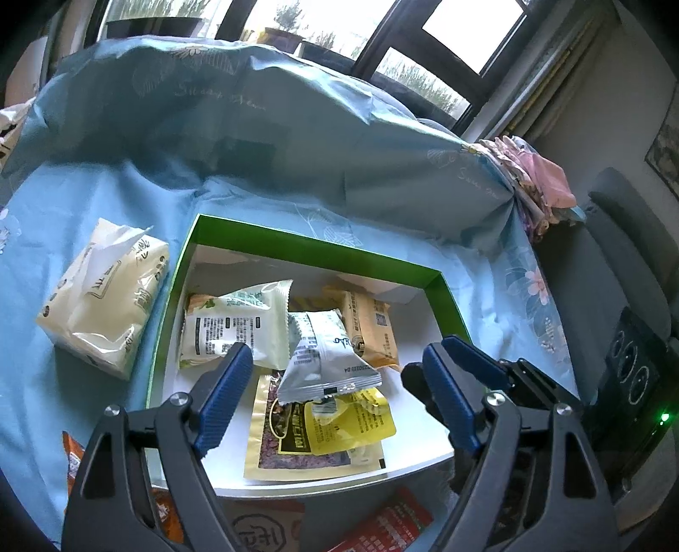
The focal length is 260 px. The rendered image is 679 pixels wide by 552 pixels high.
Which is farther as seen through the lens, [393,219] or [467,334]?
[393,219]

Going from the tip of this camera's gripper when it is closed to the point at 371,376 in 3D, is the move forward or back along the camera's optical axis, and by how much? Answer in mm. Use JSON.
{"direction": "forward", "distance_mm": 53}

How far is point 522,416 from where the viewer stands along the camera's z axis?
0.205 ft

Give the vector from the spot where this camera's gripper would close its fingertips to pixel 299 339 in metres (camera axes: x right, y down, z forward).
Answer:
(-0.029, 0.009, 0.050)

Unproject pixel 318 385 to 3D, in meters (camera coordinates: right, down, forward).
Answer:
(-0.015, 0.074, 0.168)

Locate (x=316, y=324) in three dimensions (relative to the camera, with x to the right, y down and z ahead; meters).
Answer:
(-0.018, 0.034, 0.189)

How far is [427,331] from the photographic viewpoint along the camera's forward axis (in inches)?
11.72

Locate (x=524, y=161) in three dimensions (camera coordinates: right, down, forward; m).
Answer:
(0.553, -0.351, 0.580)

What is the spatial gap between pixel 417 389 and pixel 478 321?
32.0cm

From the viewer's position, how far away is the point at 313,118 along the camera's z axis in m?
0.366

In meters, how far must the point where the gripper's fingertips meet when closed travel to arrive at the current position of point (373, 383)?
0.072

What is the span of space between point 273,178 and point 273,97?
13.7 centimetres

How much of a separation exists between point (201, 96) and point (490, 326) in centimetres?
60.1

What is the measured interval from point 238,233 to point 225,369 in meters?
0.151

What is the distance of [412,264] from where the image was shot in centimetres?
27.9

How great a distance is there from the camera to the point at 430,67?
859mm

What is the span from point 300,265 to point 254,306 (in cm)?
7.2

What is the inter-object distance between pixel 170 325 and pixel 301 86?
1.294ft

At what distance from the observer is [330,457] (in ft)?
0.562

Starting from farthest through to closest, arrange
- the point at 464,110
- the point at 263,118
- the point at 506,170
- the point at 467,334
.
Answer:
the point at 464,110 → the point at 506,170 → the point at 263,118 → the point at 467,334

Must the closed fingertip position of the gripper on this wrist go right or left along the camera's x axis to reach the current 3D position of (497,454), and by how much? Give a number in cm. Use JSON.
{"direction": "right", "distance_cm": 4.2}

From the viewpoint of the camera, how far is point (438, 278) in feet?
0.975

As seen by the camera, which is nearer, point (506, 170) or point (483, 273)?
point (483, 273)

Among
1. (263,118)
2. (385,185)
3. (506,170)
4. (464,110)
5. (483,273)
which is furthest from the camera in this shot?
(464,110)

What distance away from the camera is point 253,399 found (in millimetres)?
186

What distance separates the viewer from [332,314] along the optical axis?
205 mm

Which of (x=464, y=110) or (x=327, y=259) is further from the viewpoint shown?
(x=464, y=110)
